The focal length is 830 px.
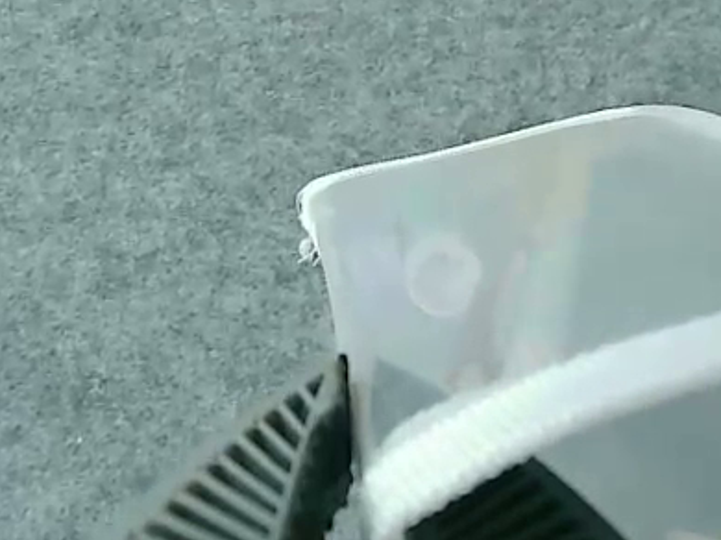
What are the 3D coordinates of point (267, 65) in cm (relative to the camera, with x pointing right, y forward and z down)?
(-3.3, 30.8, -7.3)

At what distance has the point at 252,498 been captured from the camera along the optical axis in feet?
0.326

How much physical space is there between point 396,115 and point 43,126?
0.426 ft

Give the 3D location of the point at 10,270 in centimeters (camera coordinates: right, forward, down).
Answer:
(-12.1, 30.4, 0.1)

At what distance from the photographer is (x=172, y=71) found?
31.5 centimetres

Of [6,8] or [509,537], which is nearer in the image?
[509,537]

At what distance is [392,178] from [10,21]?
0.553 feet

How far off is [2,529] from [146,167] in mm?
128

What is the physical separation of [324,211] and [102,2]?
5.14 inches

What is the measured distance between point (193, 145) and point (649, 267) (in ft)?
0.535

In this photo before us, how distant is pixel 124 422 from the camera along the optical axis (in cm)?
27.9

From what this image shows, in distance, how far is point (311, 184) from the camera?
283mm

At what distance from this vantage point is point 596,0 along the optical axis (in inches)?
11.38

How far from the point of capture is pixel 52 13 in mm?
333

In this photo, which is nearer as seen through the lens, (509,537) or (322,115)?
(509,537)

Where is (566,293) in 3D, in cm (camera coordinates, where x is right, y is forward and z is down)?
(6.4, 25.5, 0.7)

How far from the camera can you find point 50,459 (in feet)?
0.922

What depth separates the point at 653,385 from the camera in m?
0.097

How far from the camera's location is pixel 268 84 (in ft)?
1.003

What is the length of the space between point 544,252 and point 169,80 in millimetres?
152

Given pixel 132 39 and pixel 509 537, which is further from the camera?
pixel 132 39
